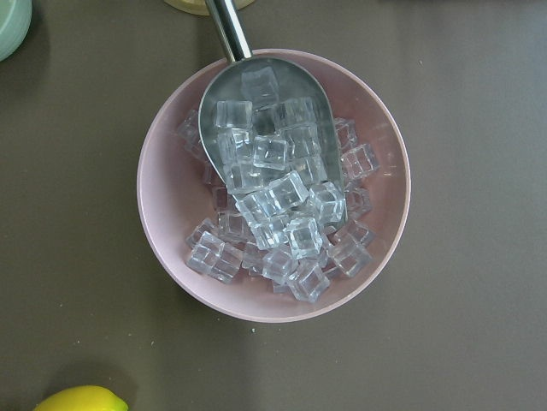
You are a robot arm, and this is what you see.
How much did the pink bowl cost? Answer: Can't tell from the photo.
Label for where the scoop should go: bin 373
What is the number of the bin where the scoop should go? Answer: Bin 373
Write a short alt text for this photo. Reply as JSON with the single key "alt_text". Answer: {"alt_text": "Top-down view of a pink bowl of clear ice-like cubes with a scoop resting in it, on a grey-brown surface"}
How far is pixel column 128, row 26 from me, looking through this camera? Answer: 15.6 inches
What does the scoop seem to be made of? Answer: The scoop seems to be made of shiny metal.
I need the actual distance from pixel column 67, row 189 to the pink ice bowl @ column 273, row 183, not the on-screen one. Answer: 8.9 inches
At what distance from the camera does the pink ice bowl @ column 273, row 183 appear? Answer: 11.6 inches
